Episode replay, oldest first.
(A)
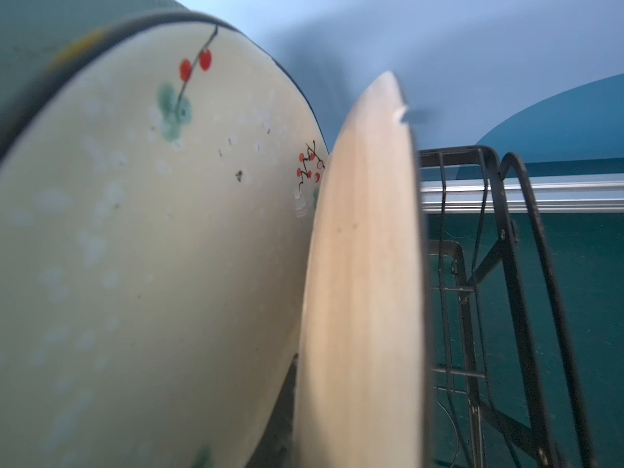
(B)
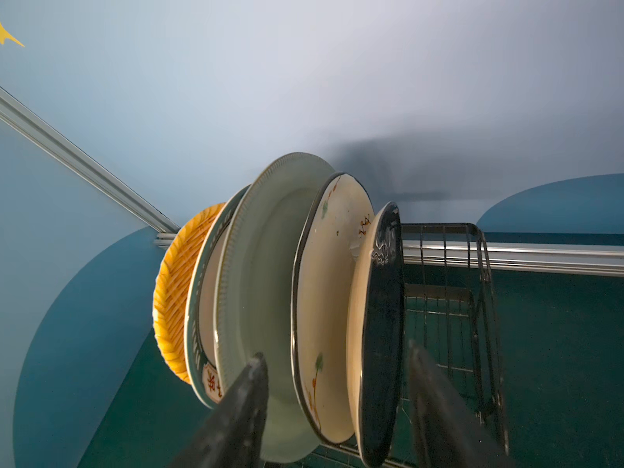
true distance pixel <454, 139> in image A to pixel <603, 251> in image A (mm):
217
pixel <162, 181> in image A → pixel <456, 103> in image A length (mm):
287
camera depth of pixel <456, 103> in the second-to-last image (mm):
256
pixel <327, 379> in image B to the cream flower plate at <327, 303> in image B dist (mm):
48
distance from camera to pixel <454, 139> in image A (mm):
302
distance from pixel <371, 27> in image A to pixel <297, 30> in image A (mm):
62
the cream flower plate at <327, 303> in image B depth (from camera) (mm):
207
